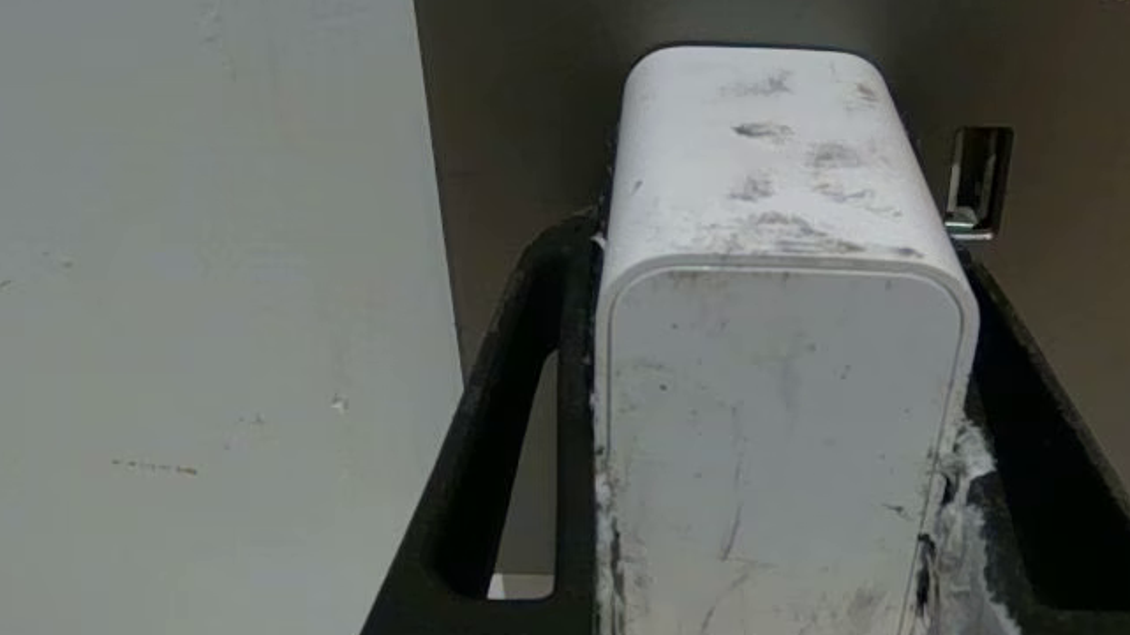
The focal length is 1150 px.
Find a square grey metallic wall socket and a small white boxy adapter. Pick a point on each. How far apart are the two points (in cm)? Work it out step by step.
Square grey metallic wall socket: pixel (1104, 189), depth ≈ 12.1 cm
Small white boxy adapter: pixel (776, 418), depth ≈ 9.5 cm
Offset across the image ≈ 4.3 cm
Depth offset = 12.1 − 9.5 = 2.6 cm
Straight-line distance = √(offset across the image² + depth offset²) = √(4.3² + 2.6²) = 5.0 cm
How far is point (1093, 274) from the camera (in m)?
0.126
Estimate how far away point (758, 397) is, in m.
0.094
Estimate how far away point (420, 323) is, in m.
0.145
